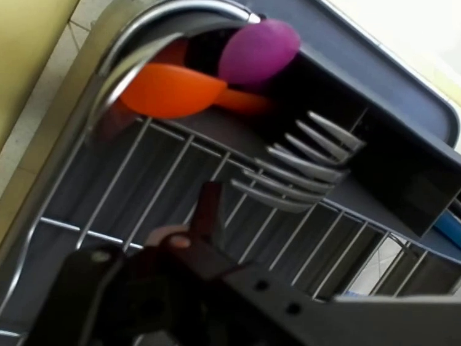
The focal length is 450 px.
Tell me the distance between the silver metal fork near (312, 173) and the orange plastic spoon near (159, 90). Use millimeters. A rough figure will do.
About 78 millimeters

